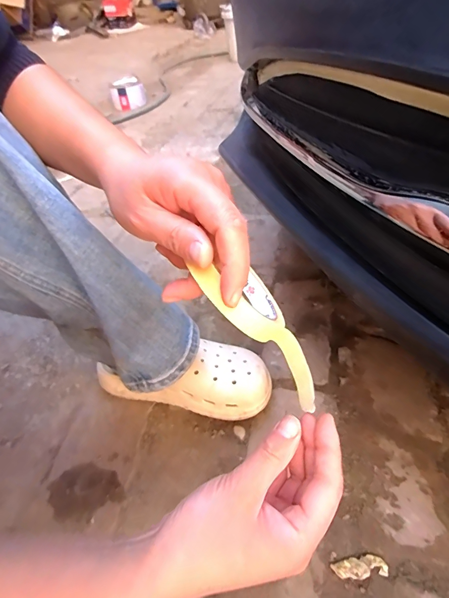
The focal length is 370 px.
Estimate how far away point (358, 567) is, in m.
0.356
